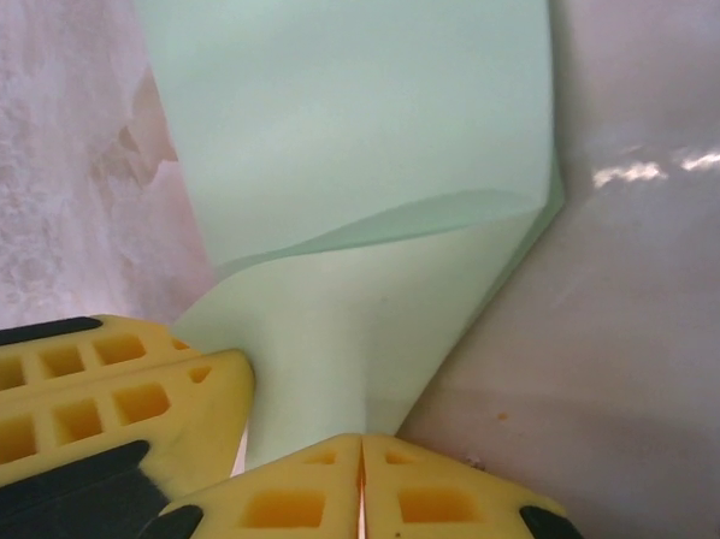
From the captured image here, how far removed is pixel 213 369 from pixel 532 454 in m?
0.065

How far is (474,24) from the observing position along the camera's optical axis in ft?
0.210

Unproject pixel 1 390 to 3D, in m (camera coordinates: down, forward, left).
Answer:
(0.025, 0.095, 0.073)

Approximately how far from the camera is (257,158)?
102 mm

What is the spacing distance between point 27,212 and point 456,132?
27.8 cm

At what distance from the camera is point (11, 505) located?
0.071 meters

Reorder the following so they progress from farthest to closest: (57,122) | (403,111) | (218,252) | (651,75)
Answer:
(57,122) → (218,252) → (403,111) → (651,75)

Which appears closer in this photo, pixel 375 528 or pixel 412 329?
pixel 375 528

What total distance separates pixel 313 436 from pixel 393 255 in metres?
0.047

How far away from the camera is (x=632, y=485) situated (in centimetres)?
6.1

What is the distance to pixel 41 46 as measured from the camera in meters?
0.188

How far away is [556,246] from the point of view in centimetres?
6.2

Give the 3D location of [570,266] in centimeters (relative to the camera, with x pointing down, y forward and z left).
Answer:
(0.0, 6.1, -2.7)

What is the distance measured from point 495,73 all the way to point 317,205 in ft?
0.132

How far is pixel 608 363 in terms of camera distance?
2.37 inches

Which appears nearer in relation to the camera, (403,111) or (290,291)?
(403,111)

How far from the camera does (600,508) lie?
0.065 metres
